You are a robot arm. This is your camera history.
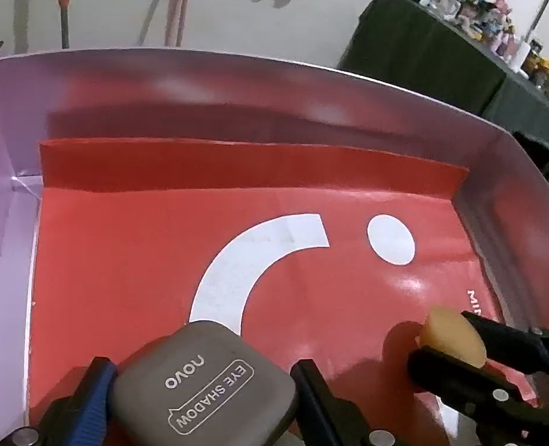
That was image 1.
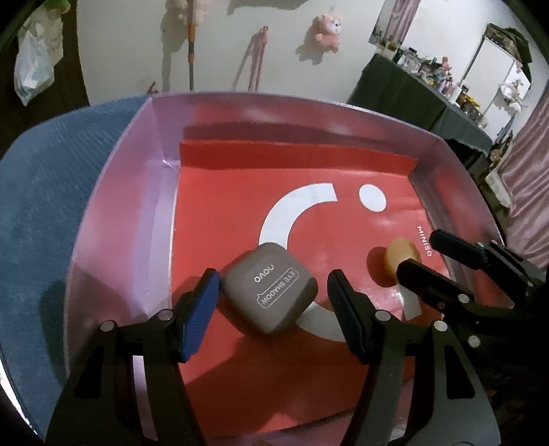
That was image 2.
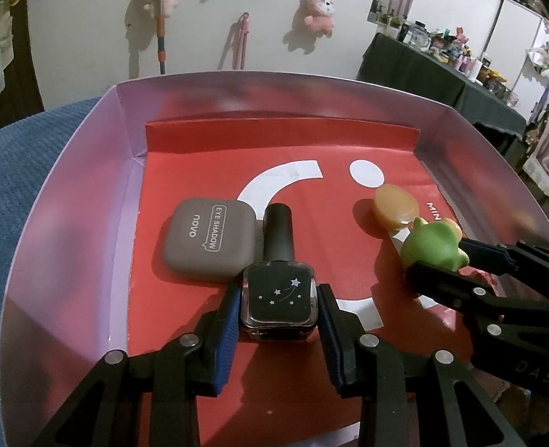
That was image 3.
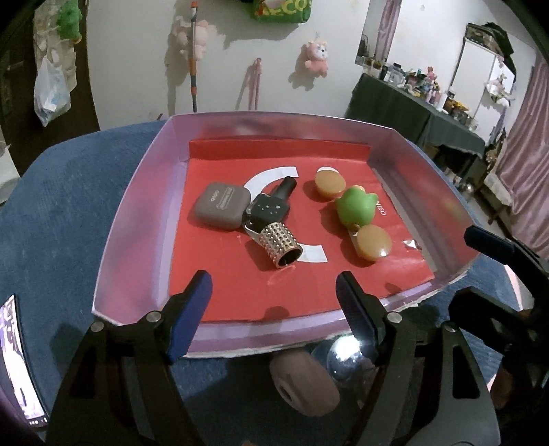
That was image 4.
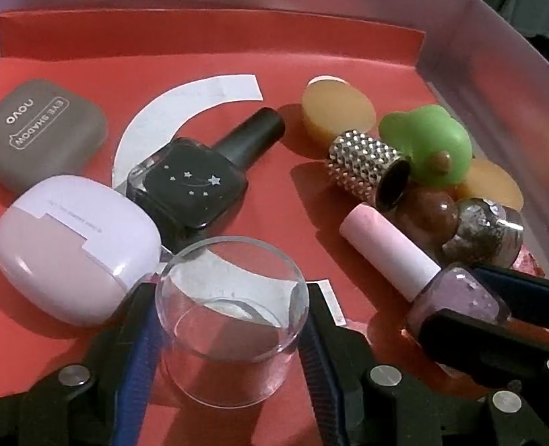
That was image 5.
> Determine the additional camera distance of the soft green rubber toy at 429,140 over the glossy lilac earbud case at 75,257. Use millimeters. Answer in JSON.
{"result_mm": 60}
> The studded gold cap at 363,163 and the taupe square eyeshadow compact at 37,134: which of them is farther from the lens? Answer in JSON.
{"result": "studded gold cap"}
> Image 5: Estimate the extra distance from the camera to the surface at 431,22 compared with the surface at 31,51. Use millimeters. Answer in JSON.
{"result_mm": 71}
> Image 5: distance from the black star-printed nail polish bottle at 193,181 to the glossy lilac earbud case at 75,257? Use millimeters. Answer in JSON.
{"result_mm": 50}
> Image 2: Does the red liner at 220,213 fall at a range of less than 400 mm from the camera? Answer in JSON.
{"result": true}
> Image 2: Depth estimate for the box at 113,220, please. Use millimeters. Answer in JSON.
{"result_mm": 84}
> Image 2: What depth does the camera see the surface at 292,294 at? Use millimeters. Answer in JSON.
{"result_mm": 111}
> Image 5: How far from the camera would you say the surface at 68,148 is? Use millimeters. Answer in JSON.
{"result_mm": 134}
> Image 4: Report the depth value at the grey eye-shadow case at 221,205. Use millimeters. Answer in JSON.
{"result_mm": 190}
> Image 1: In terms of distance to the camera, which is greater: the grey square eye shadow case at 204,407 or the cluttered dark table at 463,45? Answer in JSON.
{"result": "cluttered dark table"}
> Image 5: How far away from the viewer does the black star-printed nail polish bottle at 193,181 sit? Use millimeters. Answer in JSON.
{"result_mm": 139}
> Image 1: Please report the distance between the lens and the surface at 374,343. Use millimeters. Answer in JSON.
{"result_mm": 154}
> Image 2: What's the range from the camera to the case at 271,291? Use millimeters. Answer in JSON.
{"result_mm": 110}
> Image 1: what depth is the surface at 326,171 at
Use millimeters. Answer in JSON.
{"result_mm": 197}
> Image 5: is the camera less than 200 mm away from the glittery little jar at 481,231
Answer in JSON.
{"result": true}
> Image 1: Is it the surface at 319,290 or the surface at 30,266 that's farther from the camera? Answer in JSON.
{"result": "surface at 319,290"}
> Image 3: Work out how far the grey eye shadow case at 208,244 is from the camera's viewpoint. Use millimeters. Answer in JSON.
{"result_mm": 126}
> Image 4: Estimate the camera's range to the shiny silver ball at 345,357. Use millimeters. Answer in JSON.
{"result_mm": 125}
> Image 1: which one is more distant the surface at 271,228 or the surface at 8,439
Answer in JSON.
{"result": "surface at 271,228"}
